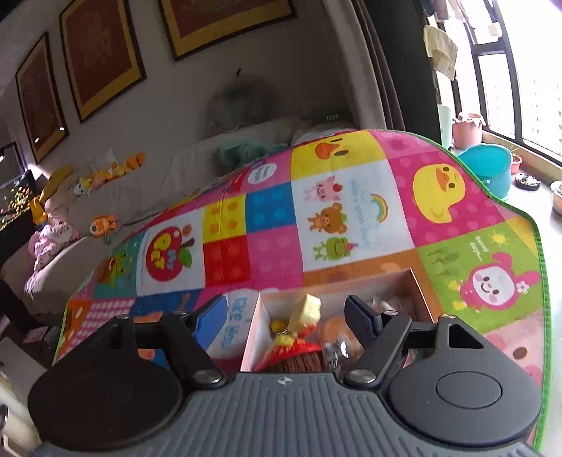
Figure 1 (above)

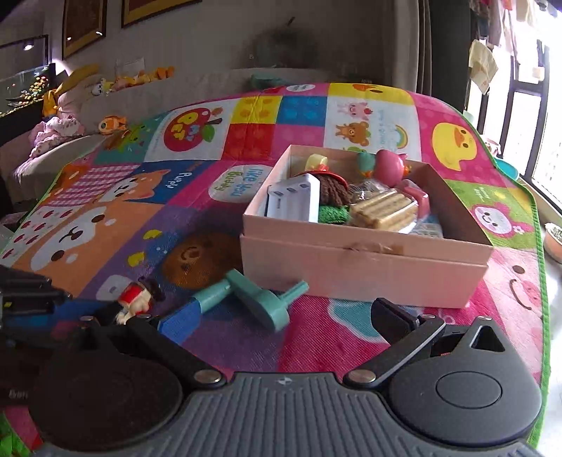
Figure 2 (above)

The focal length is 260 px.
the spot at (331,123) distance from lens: 485 mm
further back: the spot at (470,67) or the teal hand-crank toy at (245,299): The spot at (470,67)
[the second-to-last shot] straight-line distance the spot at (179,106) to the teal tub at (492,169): 1658 mm
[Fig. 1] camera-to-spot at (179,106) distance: 1251 mm
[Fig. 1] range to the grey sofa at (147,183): 1273 mm
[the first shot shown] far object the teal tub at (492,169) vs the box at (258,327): The teal tub
